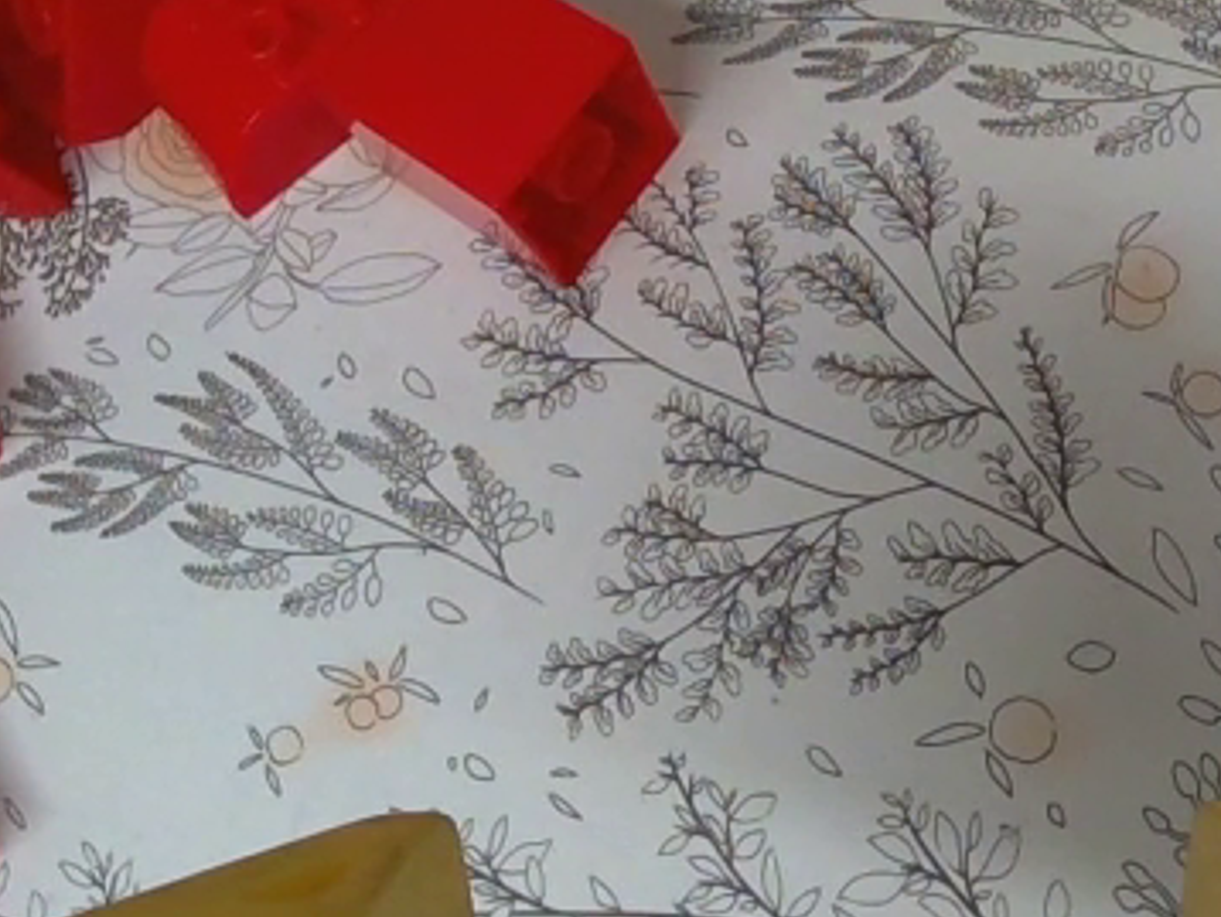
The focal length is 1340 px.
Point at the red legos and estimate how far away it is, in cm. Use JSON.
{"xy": [496, 93], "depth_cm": 19.0}
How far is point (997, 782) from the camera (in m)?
0.181
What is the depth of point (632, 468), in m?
0.203
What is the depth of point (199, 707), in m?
0.201
